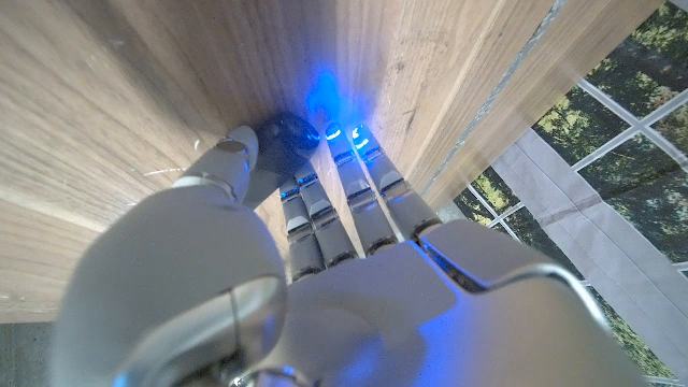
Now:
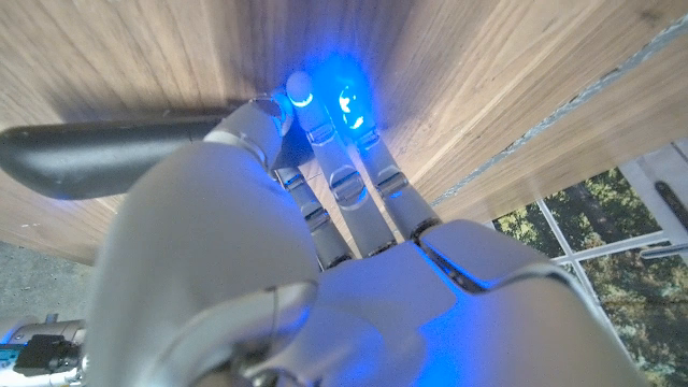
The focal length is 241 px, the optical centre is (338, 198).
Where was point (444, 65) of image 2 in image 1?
out of view
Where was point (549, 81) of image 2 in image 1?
out of view
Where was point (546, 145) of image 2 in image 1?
[578, 12]
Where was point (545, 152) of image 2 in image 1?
[578, 20]
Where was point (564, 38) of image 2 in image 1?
out of view
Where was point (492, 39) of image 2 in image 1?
out of view
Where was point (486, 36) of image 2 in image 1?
out of view
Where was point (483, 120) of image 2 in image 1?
[503, 13]
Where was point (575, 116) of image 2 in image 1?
out of view
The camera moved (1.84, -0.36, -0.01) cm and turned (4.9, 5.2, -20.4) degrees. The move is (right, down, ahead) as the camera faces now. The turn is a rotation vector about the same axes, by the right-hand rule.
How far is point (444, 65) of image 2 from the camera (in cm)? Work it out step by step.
Match in image 1: out of view, so can't triangulate
Depth by eye: about 13.5 cm
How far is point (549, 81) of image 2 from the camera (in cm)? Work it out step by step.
Match in image 1: out of view, so can't triangulate
Depth by eye: about 16.1 cm
